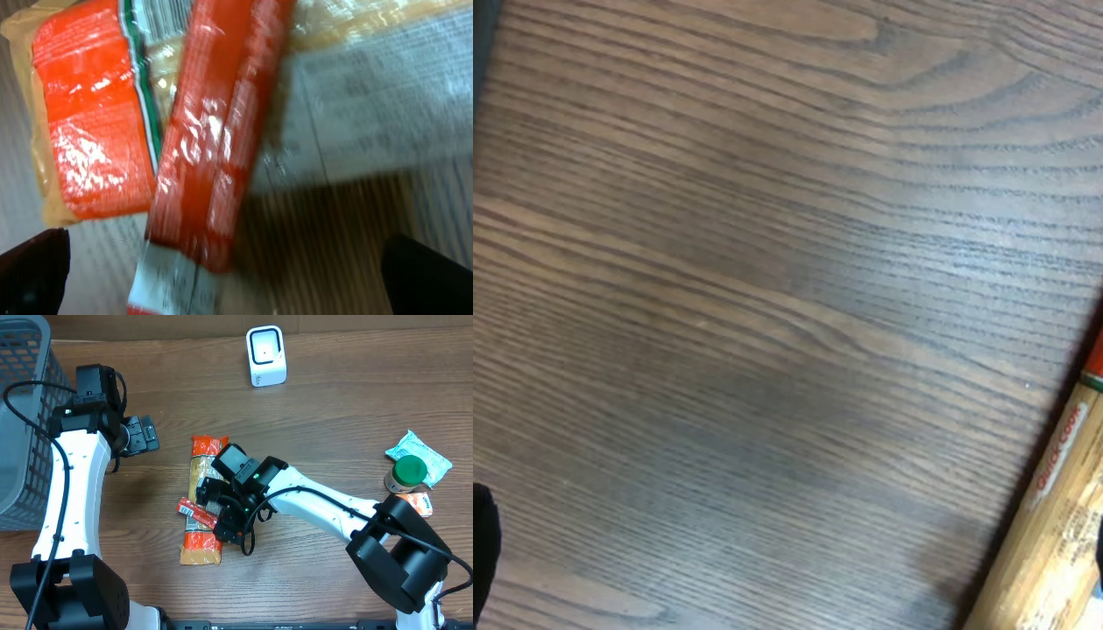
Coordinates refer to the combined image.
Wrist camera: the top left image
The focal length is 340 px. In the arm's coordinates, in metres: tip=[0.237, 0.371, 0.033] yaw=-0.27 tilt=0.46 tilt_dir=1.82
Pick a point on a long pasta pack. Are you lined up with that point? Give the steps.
Long pasta pack: pixel (216, 98)
Going straight down, the gripper lands at: (227, 246)
Gap right in the image ≈ -0.003 m
Gap up in the image ≈ 0.041 m
Image right, in the arm's axes = (cos(yaw), sin(yaw)) = (cos(-0.27), sin(-0.27)) = (0.964, -0.267)
Image up, in the arm's axes = (-sin(yaw), cos(yaw)) = (0.267, 0.964)
Move = gap right × image right + gap up × image up = -0.003 × (0.964, -0.267) + 0.041 × (0.267, 0.964) = (0.008, 0.040) m
Goal = tip + move = (0.237, 0.371) + (0.008, 0.040) = (0.245, 0.411) m
Distance to move = √(0.008² + 0.040²) = 0.041 m
Lined up (within 0.02 m)? 0.041 ≥ 0.02, so no
